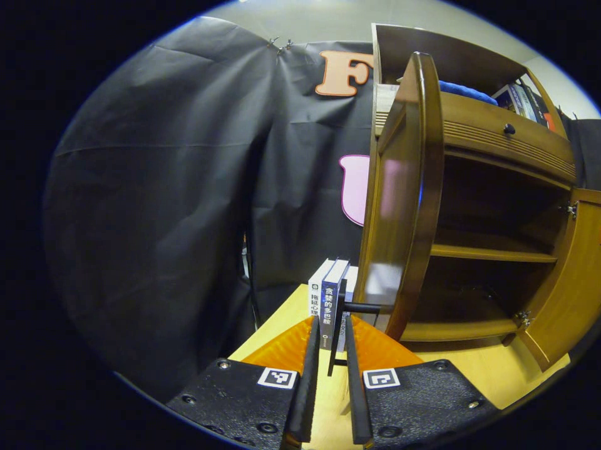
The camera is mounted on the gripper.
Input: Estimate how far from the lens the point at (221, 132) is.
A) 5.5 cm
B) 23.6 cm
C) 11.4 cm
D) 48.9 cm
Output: D
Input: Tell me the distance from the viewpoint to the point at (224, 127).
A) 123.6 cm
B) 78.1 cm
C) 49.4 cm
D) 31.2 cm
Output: C
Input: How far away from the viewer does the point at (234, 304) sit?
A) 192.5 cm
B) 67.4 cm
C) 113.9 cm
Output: B
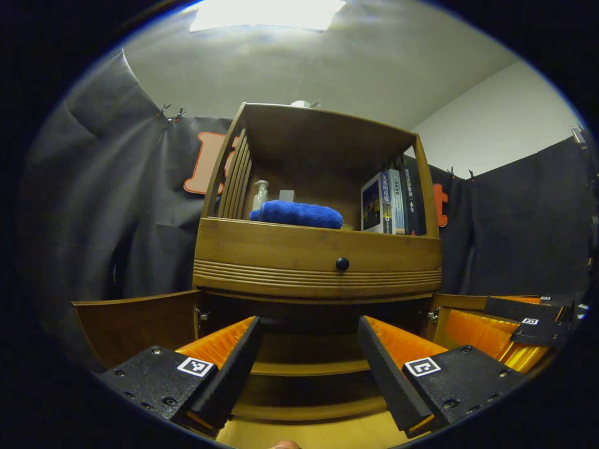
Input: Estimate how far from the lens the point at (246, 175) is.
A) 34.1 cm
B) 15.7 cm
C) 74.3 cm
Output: C
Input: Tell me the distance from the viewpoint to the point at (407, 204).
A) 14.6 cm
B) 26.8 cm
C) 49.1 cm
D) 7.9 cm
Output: C
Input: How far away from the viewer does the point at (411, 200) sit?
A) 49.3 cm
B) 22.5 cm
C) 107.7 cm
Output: A
